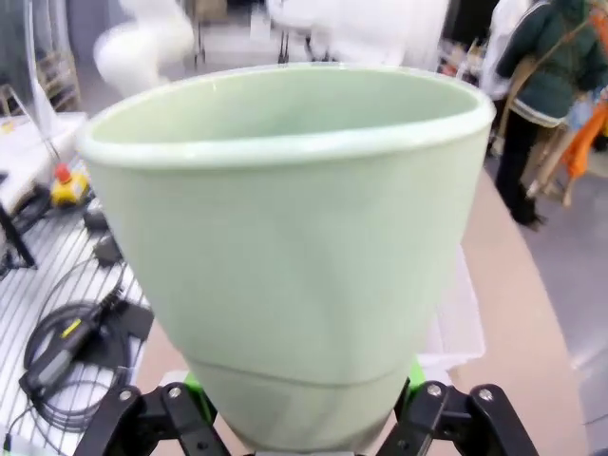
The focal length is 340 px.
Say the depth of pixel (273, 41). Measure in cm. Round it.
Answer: Its depth is about 335 cm.
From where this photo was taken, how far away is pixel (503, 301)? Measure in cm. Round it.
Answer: It's about 46 cm away.
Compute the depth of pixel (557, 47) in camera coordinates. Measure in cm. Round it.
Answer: The depth is 112 cm.
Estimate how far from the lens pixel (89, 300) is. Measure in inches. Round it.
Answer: Close to 20 in.
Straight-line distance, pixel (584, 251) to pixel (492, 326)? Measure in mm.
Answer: The distance is about 2272 mm.
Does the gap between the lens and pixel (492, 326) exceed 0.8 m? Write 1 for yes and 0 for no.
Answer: 0
